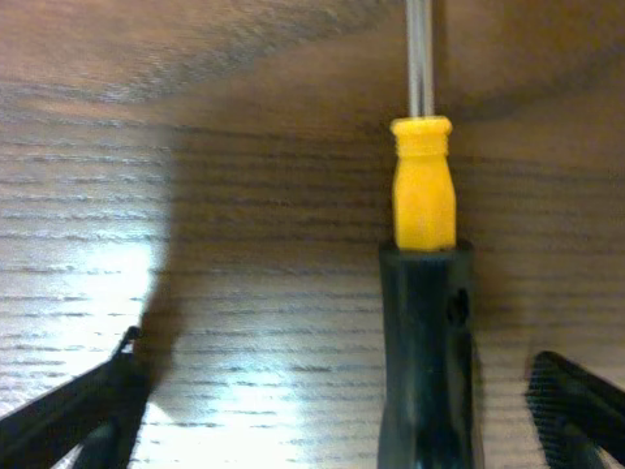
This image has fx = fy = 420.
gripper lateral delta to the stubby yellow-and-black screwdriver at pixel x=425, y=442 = Right by 0.018 meters.
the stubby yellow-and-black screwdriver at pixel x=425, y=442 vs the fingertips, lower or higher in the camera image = Lower.
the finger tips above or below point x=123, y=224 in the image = Below.
